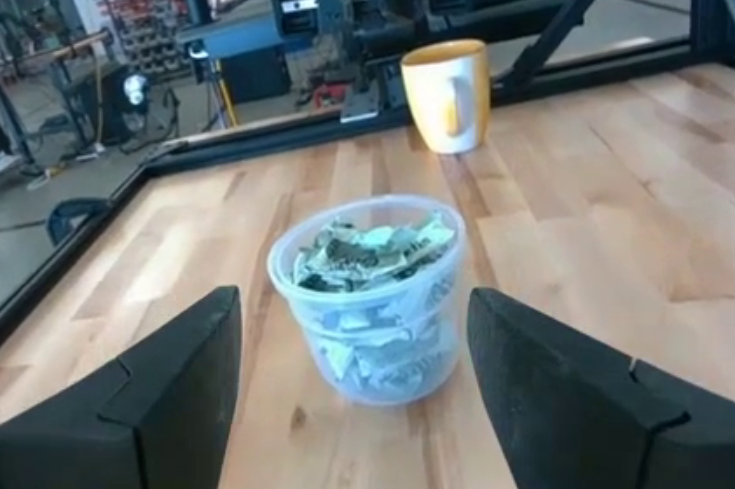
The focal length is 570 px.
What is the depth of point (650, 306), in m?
0.27
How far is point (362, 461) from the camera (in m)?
0.24
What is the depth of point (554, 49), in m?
0.55
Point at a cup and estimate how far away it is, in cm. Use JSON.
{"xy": [446, 68], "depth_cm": 45.9}
